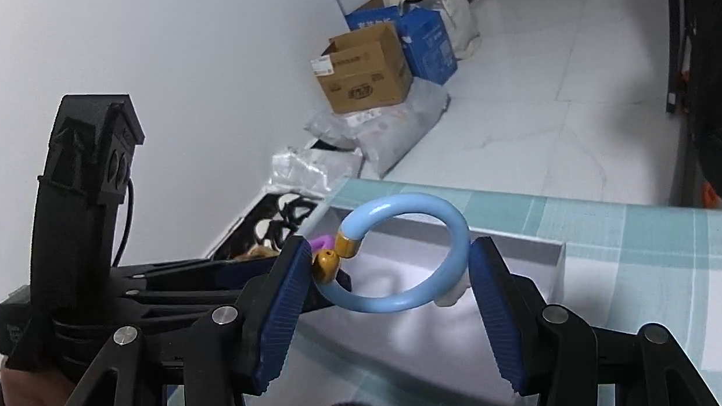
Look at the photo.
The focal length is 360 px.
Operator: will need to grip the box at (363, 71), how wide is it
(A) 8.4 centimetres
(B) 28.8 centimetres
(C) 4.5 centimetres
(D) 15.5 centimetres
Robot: B
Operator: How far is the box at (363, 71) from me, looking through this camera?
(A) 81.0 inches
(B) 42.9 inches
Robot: B
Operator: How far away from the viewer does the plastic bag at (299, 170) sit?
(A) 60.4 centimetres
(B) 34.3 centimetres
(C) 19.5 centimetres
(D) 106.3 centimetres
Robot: D
